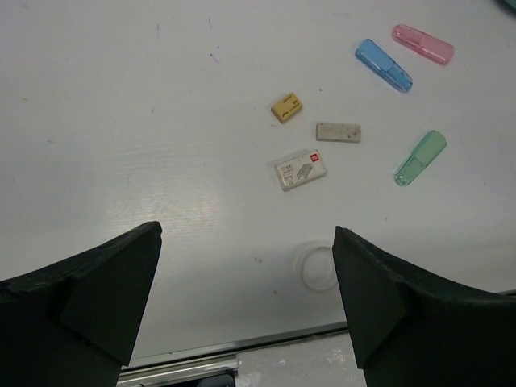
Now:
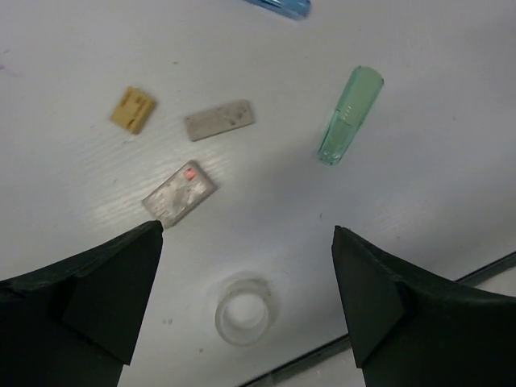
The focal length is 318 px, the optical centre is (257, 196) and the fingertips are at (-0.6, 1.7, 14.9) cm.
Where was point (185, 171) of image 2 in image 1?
[312, 155]
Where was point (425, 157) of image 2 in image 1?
[462, 202]
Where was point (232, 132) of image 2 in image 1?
[344, 143]
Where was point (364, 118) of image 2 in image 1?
[430, 162]
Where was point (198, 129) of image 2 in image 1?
[326, 132]
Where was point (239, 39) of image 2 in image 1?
[363, 91]
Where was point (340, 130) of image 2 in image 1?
[414, 164]
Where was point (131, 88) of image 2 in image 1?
[292, 93]
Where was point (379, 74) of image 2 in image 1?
[445, 139]
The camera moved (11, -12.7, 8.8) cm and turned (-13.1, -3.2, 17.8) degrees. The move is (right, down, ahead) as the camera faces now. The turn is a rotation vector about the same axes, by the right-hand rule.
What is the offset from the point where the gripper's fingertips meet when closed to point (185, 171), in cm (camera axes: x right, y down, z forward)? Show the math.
In image 1: (312, 155)
Lens distortion: small
With the camera's turn undone = (312, 155) rotated by (13.1, 3.2, -17.8) degrees = (306, 58)
Disparity in x = 306 − 185 = 121 px
Pixels from centre = 306 − 257 = 49 px
Depth = (focal length × move right − pixels from centre × move ahead) ÷ disparity = (318 × 11 − 49 × 8.8) ÷ 121 = (3498 − 431.2) ÷ 121 = 3066.8 ÷ 121 = 25.3 cm
Right of the camera = (x − centre x) × depth ÷ focal length = (185 − 257) × 25.3 ÷ 318 = -5.7 cm
Down from the camera = (y − centre y) × depth ÷ focal length = (171 − 196) × 25.3 ÷ 318 = -2.0 cm
From the fingertips = (right, down, depth) − fingertips = (-5.7, -2.0, 25.3) − (-0.6, 1.7, 14.9) = (-5.1, -3.7, 10.4) cm
Would the fingertips close on that exact spot? no
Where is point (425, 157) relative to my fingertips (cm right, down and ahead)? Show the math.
In image 1: (462, 202)
Lens distortion: small
With the camera's turn undone = (462, 202) rotated by (13.1, 3.2, -17.8) degrees = (478, 56)
Disparity in y = 56 − 157 = -101 px
Pixels from centre = 56 − 196 = -140 px
Depth = (focal length × move down − pixels from centre × move ahead) ÷ disparity = (318 × (-12.7) − (-140) × 8.8) ÷ (-101) = (-4038.6 − (-1232)) ÷ (-101) = -2806.6 ÷ (-101) = 27.8 cm
Right of the camera = (x − centre x) × depth ÷ focal length = (425 − 257) × 27.8 ÷ 318 = 14.7 cm
Down from the camera = (y − centre y) × depth ÷ focal length = (157 − 196) × 27.8 ÷ 318 = -3.4 cm
From the fingertips = (right, down, depth) − fingertips = (14.7, -3.4, 27.8) − (-0.6, 1.7, 14.9) = (15.3, -5.1, 12.9) cm
Would the fingertips close on that exact spot? no
